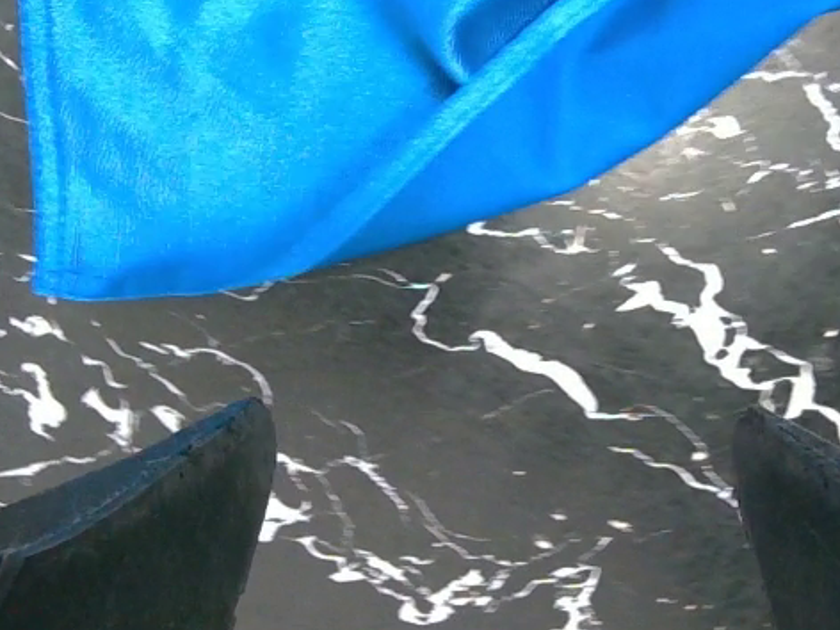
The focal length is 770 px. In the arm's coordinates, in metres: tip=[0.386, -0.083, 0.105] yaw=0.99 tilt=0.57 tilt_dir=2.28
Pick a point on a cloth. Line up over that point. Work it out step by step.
Cloth: pixel (340, 66)
Going straight down, the gripper lands at: (452, 284)
Error right in the picture ≈ -0.029 m
Error up in the picture ≈ 0.063 m
Picture right, in the arm's axes = (cos(yaw), sin(yaw)) = (cos(0.99), sin(0.99)) = (0.549, 0.836)
Picture up, in the arm's axes = (-sin(yaw), cos(yaw)) = (-0.836, 0.549)
Move = error right × picture right + error up × picture up = -0.029 × (0.549, 0.836) + 0.063 × (-0.836, 0.549) = (-0.069, 0.010) m
Target = tip + move = (0.386, -0.083) + (-0.069, 0.010) = (0.317, -0.073) m
Length of the move = √((-0.069)² + 0.010²) = 0.070 m
Lined up before the move (within 0.02 m)? 0.070 ≥ 0.02, so no
